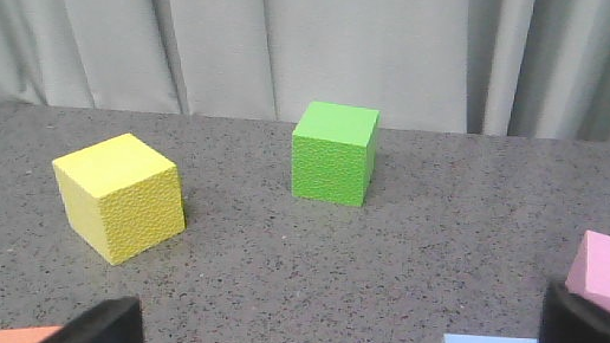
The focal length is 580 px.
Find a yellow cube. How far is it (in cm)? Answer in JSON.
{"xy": [118, 186], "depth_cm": 38.9}
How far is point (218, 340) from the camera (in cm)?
36.4
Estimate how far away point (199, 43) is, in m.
0.538
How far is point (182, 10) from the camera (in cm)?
51.7
